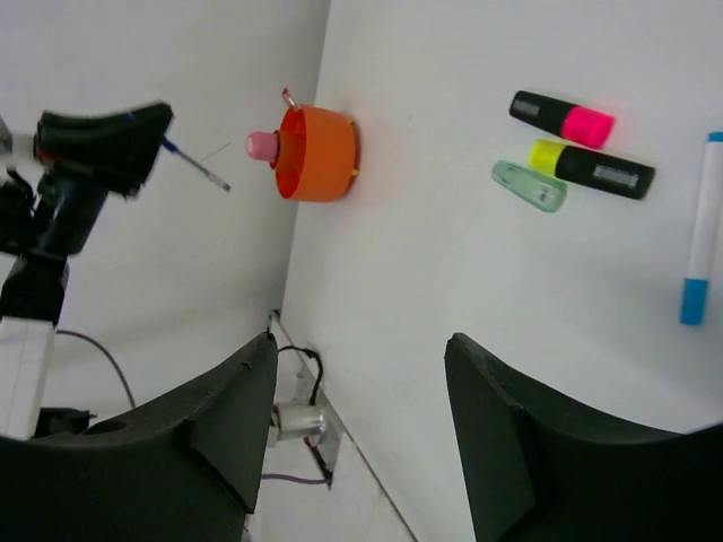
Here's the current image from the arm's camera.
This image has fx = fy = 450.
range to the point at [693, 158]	28.8 centimeters
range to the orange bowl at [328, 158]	65.0 centimeters
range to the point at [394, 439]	59.3 centimeters
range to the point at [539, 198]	38.1 centimeters
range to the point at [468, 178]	47.8 centimeters
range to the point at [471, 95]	47.6 centimeters
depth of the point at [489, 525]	9.9 centimeters
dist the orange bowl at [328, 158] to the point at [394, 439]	40.6 centimeters
